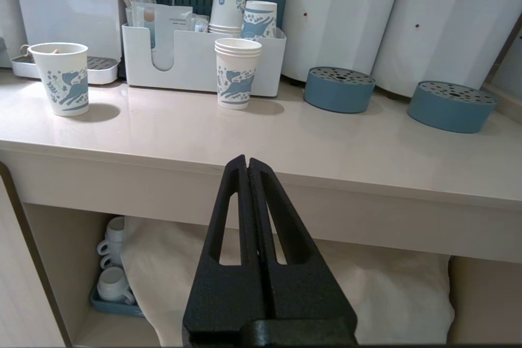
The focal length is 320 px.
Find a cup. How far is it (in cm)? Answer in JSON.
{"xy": [60, 57], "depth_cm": 41.7}
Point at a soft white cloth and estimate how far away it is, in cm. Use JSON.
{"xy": [393, 282], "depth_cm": 62.8}
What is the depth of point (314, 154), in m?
0.423
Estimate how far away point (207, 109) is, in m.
0.525
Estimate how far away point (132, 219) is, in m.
0.728
